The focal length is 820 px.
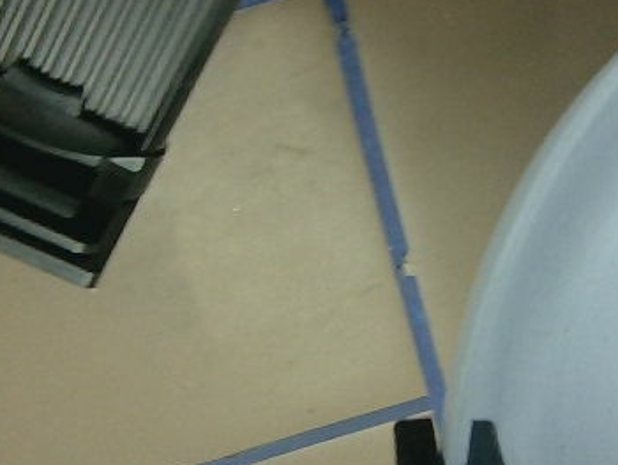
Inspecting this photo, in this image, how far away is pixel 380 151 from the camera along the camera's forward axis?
0.399 meters

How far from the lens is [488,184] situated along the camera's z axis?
1.339 ft

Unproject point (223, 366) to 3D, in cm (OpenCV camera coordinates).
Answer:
(-4.4, 7.0, 44.1)

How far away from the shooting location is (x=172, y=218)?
16.06 inches

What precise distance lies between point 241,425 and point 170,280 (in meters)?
0.093

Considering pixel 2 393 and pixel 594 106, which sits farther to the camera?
pixel 2 393

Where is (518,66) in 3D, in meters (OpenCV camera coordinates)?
(0.101, -0.080, 0.385)

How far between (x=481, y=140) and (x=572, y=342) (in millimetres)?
233

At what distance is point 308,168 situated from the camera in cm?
40.1

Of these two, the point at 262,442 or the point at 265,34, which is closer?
the point at 265,34

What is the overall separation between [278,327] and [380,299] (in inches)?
2.18

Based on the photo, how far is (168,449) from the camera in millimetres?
459

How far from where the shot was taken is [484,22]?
1.234ft

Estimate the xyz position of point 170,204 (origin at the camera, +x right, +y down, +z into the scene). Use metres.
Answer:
(-0.067, -0.014, 0.405)

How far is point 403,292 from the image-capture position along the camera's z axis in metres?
0.430

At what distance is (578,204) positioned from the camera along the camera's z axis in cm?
16.0

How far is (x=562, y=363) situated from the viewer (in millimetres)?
179

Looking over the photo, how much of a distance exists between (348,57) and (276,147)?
56 millimetres

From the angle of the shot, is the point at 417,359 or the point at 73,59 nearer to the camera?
the point at 73,59

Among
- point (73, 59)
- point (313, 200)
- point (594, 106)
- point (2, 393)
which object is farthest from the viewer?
point (2, 393)

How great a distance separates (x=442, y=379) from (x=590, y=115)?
0.324 m

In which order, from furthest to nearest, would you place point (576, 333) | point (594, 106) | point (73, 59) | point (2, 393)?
point (2, 393)
point (73, 59)
point (576, 333)
point (594, 106)

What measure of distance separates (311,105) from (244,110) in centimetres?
3.2
